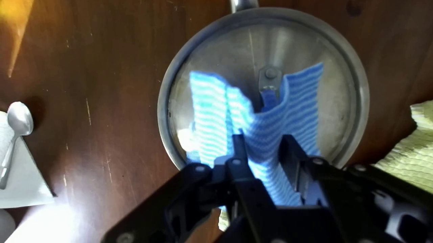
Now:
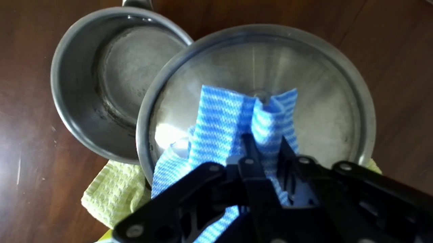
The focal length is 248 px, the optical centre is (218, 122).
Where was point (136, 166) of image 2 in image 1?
hidden
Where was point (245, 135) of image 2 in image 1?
moved
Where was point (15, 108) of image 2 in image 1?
[135, 159]
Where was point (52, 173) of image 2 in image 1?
hidden
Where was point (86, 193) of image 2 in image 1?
[222, 218]
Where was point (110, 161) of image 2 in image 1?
hidden
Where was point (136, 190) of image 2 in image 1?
hidden
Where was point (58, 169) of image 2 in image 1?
hidden
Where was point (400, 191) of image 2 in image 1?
on the gripper
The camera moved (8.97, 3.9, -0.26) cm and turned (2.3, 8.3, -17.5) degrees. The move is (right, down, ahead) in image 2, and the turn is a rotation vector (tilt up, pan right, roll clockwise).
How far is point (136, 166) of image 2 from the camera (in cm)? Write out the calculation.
Same point in image 1: hidden, so can't triangulate
Depth by eye ≈ 32.5 cm
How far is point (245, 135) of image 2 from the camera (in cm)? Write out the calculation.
Same point in image 1: it moved, so can't triangulate
Depth by eye ≈ 16.4 cm
